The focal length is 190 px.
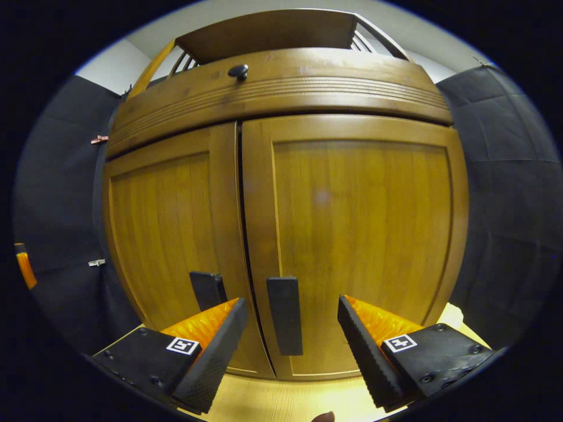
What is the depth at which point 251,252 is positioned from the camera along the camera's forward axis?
19.5cm

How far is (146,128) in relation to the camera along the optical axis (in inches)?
7.69

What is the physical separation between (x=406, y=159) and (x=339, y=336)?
26.9cm

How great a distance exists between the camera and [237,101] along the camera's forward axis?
18.0 centimetres

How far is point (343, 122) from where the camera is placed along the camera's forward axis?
6.56 inches

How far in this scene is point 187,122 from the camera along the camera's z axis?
188 mm

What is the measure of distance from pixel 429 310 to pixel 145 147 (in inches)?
19.39

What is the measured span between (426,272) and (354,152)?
18.9 cm

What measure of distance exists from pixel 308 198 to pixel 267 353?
0.282 m

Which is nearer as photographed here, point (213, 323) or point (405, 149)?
point (213, 323)

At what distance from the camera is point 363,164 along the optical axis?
17.1 cm

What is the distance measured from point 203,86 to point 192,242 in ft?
0.765

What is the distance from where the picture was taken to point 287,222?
187 millimetres

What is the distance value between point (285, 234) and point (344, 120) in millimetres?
148

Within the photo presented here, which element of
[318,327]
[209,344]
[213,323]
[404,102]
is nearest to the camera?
[209,344]

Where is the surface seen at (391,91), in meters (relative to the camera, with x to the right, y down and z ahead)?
(0.134, -0.172, 0.159)

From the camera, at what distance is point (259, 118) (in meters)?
0.186

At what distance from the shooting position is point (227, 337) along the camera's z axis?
87 millimetres

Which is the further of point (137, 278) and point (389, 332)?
point (137, 278)

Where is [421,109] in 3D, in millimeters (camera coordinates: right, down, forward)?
(176, -149, 155)

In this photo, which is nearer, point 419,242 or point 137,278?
point 419,242

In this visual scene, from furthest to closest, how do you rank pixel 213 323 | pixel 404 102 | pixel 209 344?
pixel 404 102 → pixel 213 323 → pixel 209 344

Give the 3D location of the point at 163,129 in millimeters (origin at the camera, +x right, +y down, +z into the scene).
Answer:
(-157, -123, 192)
